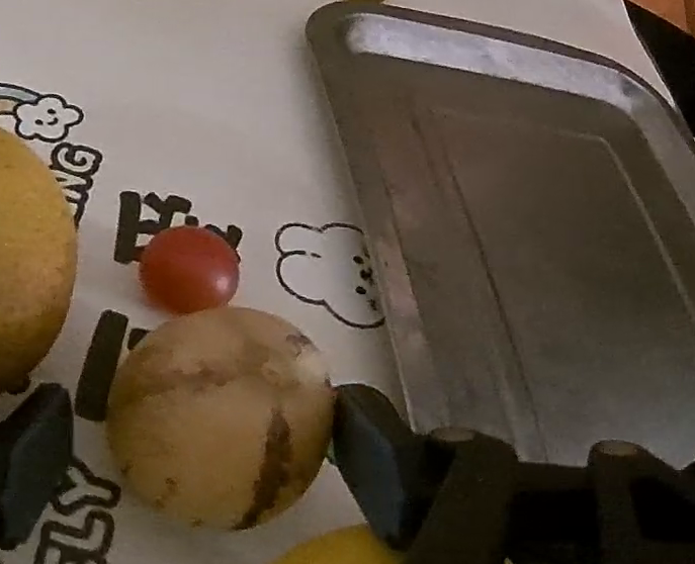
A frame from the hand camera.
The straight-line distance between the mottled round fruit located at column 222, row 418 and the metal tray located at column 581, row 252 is 19 cm.
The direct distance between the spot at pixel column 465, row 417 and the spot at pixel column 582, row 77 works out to 22 cm.
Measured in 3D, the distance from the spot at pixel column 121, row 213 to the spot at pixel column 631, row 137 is 26 cm.
